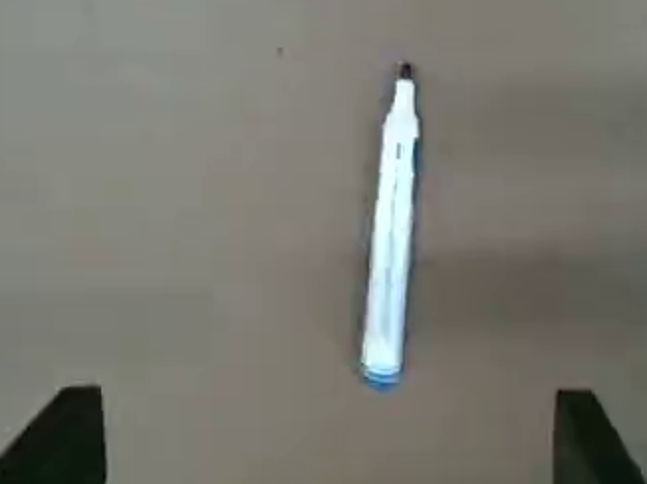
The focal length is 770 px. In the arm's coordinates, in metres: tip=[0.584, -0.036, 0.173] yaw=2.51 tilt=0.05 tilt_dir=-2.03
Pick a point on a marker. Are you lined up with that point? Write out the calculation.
Marker: at (388, 225)
Spot straight below the gripper: (365, 237)
Gap right in the image ≈ 0.010 m
Gap up in the image ≈ 0.005 m
Image right, in the arm's axes = (cos(yaw), sin(yaw)) = (cos(2.51), sin(2.51)) = (-0.807, 0.590)
Image up, in the arm's axes = (-sin(yaw), cos(yaw)) = (-0.590, -0.807)
Move = gap right · image right + gap up · image up = 0.010 · (-0.807, 0.590) + 0.005 · (-0.590, -0.807) = (-0.011, 0.002) m
New position = tip + move = (0.584, -0.036) + (-0.011, 0.002) = (0.573, -0.034) m
Distance to move = √((-0.011)² + 0.002²) = 0.011 m
Lined up (within 0.02 m)? 0.011 < 0.02, so yes
